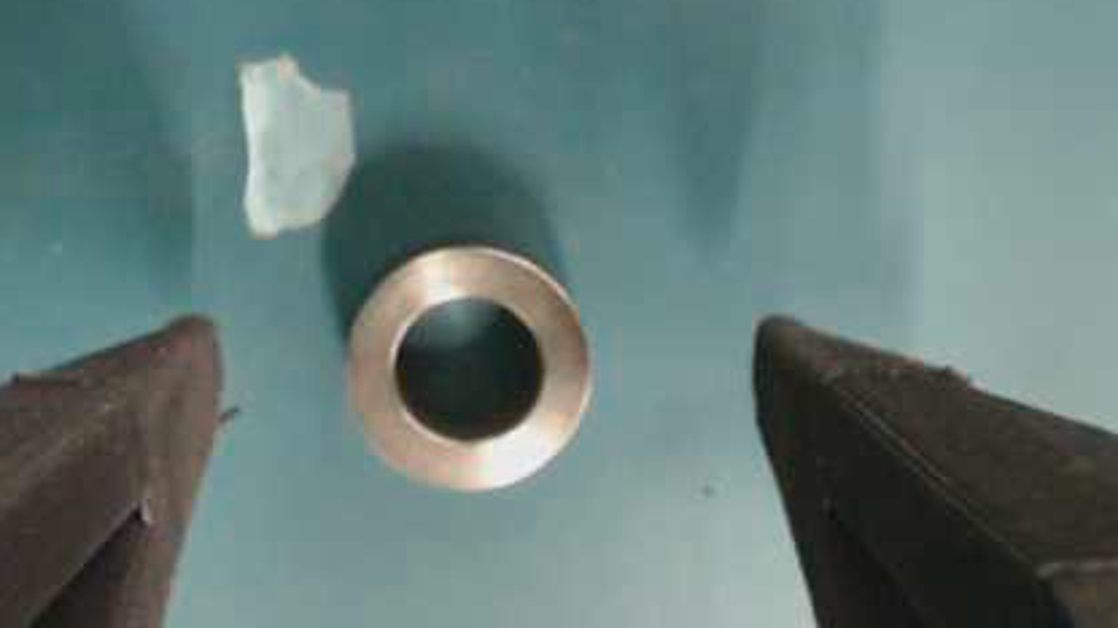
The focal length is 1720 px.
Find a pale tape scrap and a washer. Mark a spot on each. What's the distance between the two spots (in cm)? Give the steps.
Pale tape scrap: pixel (294, 141), depth ≈ 18.1 cm
Washer: pixel (472, 367), depth ≈ 18.5 cm
Offset in the image plane ≈ 3.0 cm
Depth offset = 18.5 - 18.1 = 0.4 cm
Distance = √(offset in the image plane² + depth offset²) = √(3.0² + 0.4²) = 3.0 cm
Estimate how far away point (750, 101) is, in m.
0.183
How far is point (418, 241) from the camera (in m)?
0.183
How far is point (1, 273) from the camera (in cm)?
18.1
